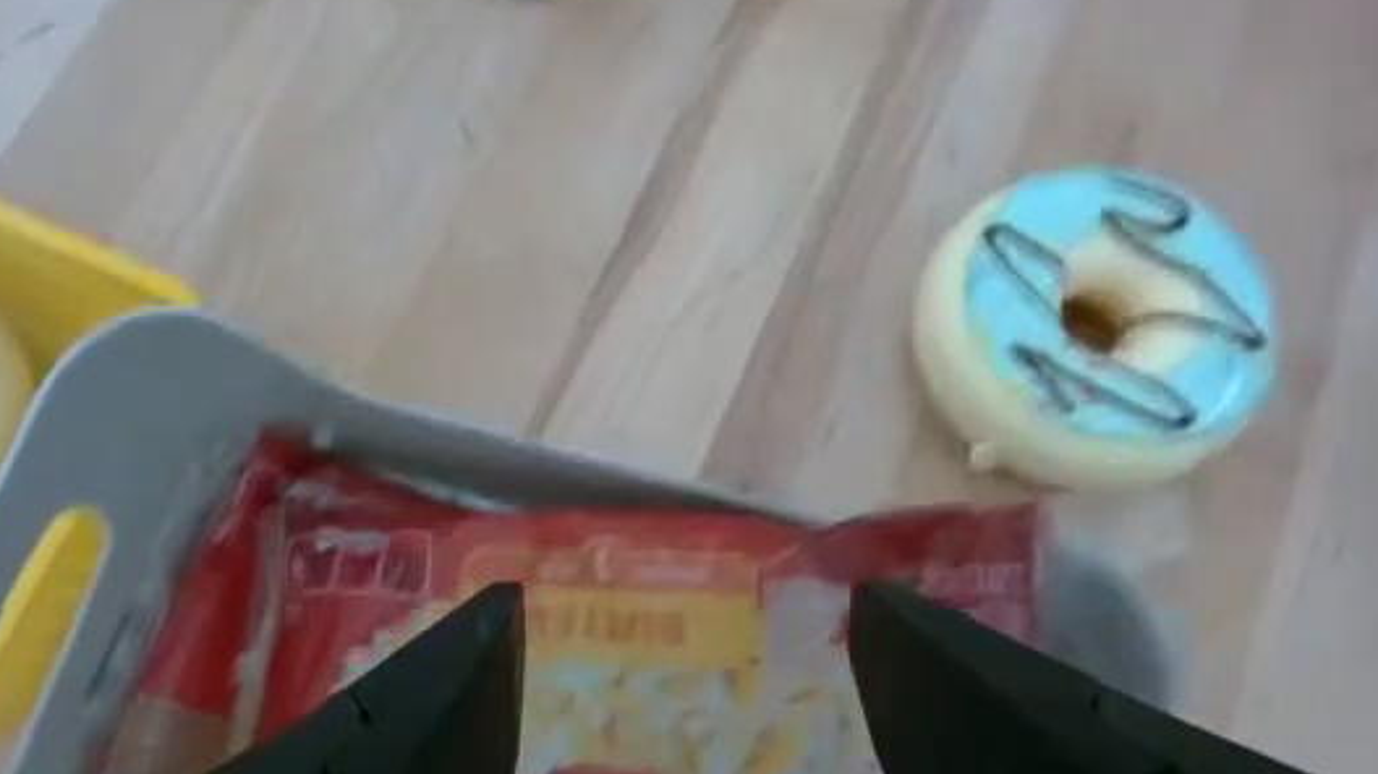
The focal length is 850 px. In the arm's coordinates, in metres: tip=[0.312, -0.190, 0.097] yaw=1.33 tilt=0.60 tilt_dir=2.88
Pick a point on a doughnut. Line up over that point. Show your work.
Doughnut: pixel (1096, 351)
Where the gripper would land: (658, 629)
Error right in the picture: about 0.107 m
Error up in the picture: about 0.066 m
Picture right, in the arm's axes = (cos(yaw), sin(yaw)) = (cos(1.33), sin(1.33)) = (0.238, 0.971)
Picture up, in the arm's axes = (-sin(yaw), cos(yaw)) = (-0.971, 0.238)
Move = error right * picture right + error up * picture up = 0.107 * (0.238, 0.971) + 0.066 * (-0.971, 0.238) = (-0.039, 0.120) m
Goal = tip + move = (0.312, -0.190) + (-0.039, 0.120) = (0.273, -0.070) m
Distance to move = sqrt((-0.039)^2 + 0.120^2) = 0.126 m
Already lined up (within 0.02 m)? 0.126 >= 0.02, so no
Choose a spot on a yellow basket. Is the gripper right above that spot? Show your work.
Yellow basket: pixel (50, 278)
Where the gripper would land: (658, 629)
Error right in the picture: about -0.137 m
Error up in the picture: about 0.081 m
Picture right, in the arm's axes = (cos(yaw), sin(yaw)) = (cos(1.33), sin(1.33)) = (0.238, 0.971)
Picture up, in the arm's axes = (-sin(yaw), cos(yaw)) = (-0.971, 0.238)
Move = error right * picture right + error up * picture up = -0.137 * (0.238, 0.971) + 0.081 * (-0.971, 0.238) = (-0.111, -0.114) m
Goal = tip + move = (0.312, -0.190) + (-0.111, -0.114) = (0.201, -0.304) m
Distance to move = sqrt((-0.111)^2 + (-0.114)^2) = 0.159 m
Lined up (within 0.02 m)? 0.159 >= 0.02, so no
